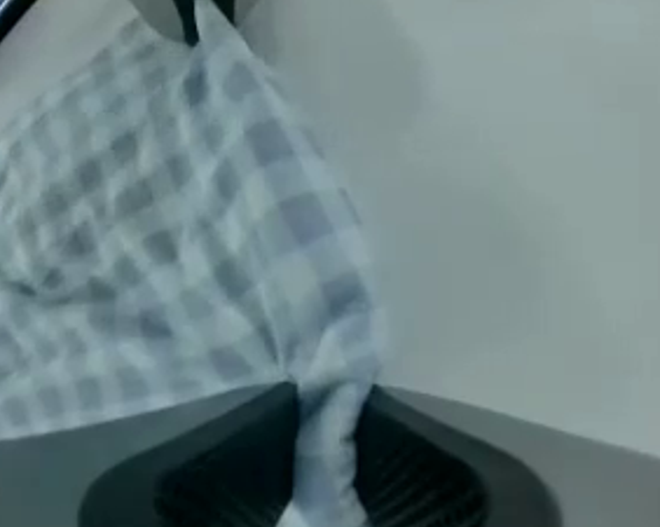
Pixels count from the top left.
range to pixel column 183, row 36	109 mm
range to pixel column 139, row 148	130 mm
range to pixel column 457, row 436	75 mm
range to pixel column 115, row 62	137 mm
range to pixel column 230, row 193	115 mm
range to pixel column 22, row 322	134 mm
